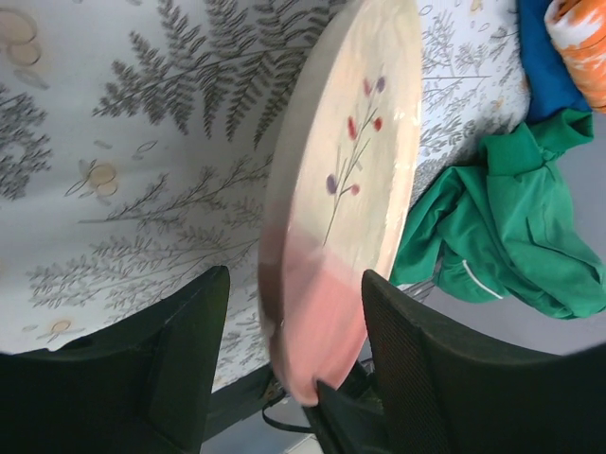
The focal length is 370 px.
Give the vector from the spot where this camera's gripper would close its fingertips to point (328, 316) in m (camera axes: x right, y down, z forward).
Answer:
(0.018, 0.025, 0.038)

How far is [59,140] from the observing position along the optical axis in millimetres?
137

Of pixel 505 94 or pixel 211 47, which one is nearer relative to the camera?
pixel 211 47

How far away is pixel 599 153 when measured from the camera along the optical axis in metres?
0.474

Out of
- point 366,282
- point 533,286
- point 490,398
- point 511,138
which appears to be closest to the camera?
point 490,398

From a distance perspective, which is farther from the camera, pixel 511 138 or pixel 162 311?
pixel 511 138

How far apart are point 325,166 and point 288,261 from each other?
4.0 centimetres

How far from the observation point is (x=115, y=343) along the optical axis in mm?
73

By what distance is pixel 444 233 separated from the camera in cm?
40.0

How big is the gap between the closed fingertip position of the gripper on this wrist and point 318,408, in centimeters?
7.8

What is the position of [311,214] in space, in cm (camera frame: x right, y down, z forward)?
(0.6, -0.6, 14.1)

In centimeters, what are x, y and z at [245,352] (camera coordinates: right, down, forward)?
(-4.9, 11.9, 36.3)

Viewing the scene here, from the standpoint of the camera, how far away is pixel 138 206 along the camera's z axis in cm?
17.8

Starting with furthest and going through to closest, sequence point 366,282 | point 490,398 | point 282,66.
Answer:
1. point 282,66
2. point 366,282
3. point 490,398

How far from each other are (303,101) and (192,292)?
0.232 feet

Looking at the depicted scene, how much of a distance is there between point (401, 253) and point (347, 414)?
247 millimetres

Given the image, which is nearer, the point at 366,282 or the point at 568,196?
the point at 366,282

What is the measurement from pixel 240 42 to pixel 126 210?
0.305ft

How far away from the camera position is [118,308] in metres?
0.214

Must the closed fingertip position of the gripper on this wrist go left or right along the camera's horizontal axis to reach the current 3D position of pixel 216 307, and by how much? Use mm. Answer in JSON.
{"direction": "left", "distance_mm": 26}

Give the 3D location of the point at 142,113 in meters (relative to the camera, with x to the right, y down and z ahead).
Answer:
(-0.063, -0.048, 0.151)

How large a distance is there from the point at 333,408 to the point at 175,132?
0.494ft

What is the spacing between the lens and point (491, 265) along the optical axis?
0.399 meters

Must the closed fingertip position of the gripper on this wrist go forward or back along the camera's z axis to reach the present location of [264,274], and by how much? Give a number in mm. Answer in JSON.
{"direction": "back", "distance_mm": 21}

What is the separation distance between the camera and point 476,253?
0.403 metres

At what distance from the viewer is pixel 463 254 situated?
0.413 m

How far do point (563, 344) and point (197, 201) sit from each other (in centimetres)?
60.5
